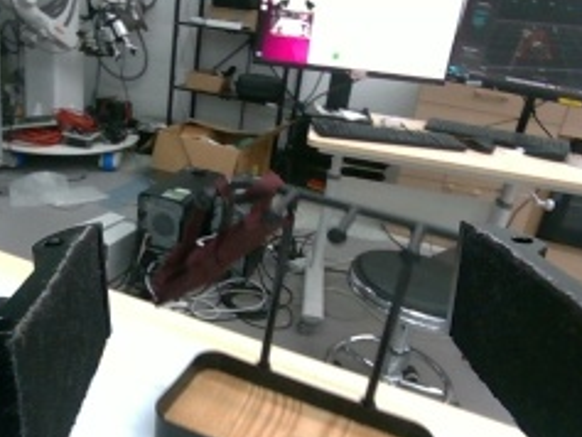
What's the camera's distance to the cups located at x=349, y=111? Can't see any cups.
